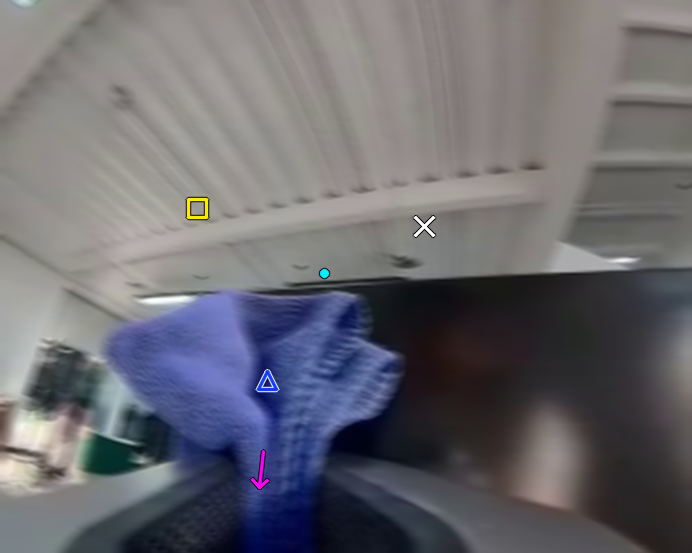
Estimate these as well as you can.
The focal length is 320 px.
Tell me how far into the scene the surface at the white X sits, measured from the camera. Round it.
9 ft
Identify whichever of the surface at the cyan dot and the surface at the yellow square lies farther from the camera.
The surface at the cyan dot
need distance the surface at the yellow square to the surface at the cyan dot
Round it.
5 ft
